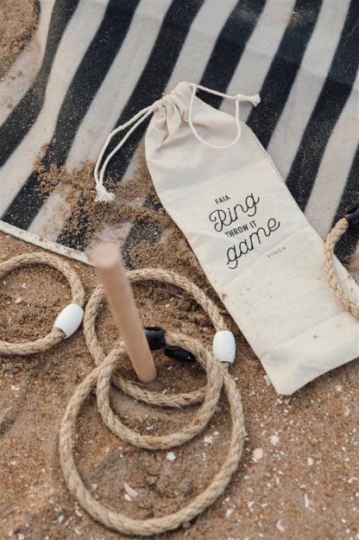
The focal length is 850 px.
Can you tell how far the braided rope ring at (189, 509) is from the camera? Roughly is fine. 767mm
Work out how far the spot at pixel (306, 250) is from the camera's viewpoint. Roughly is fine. 905mm
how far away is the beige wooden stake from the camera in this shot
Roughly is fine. 712mm
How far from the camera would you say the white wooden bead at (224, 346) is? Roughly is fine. 844mm
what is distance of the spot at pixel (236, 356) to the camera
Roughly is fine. 868mm
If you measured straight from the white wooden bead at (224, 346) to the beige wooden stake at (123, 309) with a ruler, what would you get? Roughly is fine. 166mm
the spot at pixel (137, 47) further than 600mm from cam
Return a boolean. true
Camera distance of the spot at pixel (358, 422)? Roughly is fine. 829mm
